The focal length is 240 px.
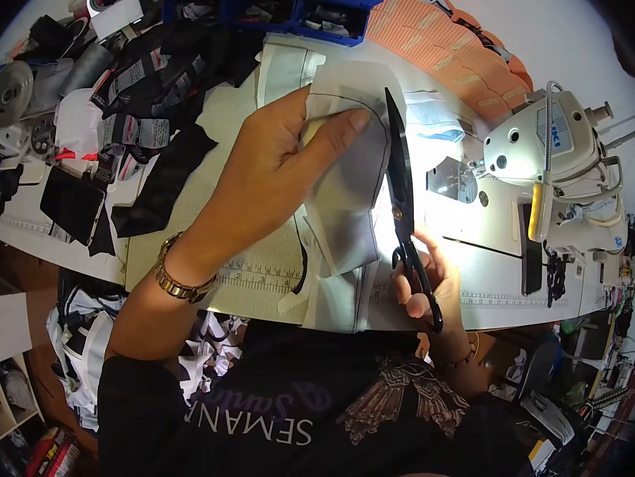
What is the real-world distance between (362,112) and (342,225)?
109 millimetres

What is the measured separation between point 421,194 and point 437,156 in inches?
2.69

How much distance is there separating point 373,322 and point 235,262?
168mm

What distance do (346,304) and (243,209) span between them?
17.0 centimetres

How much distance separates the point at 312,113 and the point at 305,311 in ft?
0.65

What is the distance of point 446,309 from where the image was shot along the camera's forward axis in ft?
0.66

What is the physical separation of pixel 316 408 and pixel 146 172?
12.05 inches

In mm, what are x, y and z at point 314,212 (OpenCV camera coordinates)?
(-2, -22, 209)

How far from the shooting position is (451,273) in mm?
208

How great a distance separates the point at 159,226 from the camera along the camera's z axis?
0.22 meters

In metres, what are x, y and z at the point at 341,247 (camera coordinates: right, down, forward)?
(0.023, 0.009, 0.228)

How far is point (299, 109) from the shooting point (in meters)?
0.12

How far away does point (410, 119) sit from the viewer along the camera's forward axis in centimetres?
28.6

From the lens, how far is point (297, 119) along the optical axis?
11.8cm

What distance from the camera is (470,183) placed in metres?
0.30

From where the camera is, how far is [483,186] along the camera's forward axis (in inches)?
12.15

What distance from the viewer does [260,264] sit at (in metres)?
0.25

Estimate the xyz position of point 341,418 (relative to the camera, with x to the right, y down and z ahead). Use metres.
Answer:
(0.024, 0.158, 0.171)
